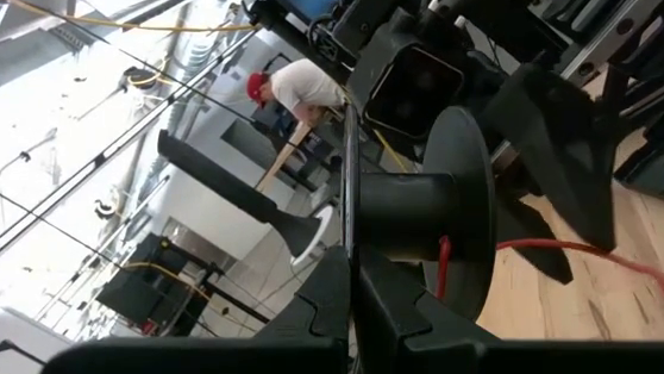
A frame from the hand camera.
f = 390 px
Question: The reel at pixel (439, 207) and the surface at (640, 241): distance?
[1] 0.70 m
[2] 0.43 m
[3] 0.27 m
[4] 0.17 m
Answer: [2]

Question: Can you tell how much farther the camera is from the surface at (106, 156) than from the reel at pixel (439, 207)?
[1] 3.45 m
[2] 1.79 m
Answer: [1]

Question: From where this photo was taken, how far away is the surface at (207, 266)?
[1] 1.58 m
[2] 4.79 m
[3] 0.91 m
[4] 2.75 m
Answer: [4]

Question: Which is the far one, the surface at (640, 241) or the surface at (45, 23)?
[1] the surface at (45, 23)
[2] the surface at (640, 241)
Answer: [1]

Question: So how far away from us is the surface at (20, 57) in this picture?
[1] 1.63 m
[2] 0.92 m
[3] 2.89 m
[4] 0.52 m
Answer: [3]

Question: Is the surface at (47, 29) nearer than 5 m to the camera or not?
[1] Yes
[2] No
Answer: [1]

